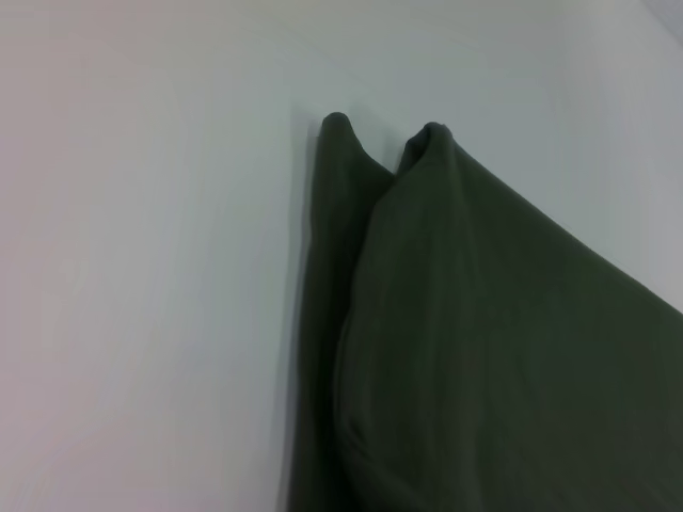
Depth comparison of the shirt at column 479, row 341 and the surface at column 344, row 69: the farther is the surface at column 344, row 69.
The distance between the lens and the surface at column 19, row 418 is 15.8 centimetres.
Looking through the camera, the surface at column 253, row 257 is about 23.1 centimetres away.
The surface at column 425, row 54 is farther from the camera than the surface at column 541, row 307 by 7.3 centimetres.
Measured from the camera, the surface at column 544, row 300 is 32.8 centimetres away.
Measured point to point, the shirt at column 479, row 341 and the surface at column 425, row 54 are 20.1 centimetres apart.
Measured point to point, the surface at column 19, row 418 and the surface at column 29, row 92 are 10.2 centimetres apart.
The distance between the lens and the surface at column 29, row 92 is 20.3 centimetres.
